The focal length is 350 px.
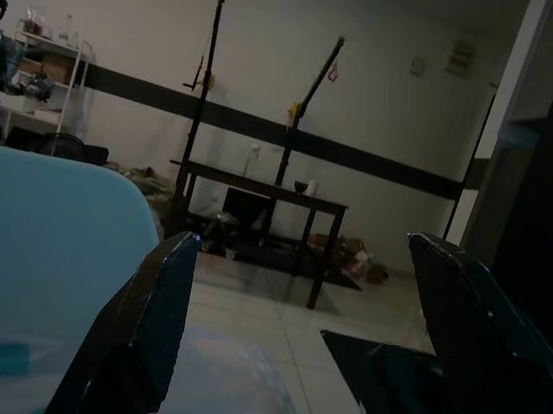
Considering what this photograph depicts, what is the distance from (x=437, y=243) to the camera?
97 millimetres

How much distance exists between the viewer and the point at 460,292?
8.0 cm

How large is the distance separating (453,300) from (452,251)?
1.3 centimetres

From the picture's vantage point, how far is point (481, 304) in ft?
0.24

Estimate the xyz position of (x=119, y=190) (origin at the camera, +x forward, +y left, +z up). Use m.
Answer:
(0.372, 0.174, 0.020)

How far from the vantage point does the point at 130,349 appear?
6.5cm

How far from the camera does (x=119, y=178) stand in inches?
14.67

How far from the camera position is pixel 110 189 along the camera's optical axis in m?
0.37

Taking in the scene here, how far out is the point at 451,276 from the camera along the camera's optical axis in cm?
8.4

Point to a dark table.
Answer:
[260,186]

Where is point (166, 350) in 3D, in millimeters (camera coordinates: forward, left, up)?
(78, 26, -33)

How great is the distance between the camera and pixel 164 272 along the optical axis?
0.08 metres
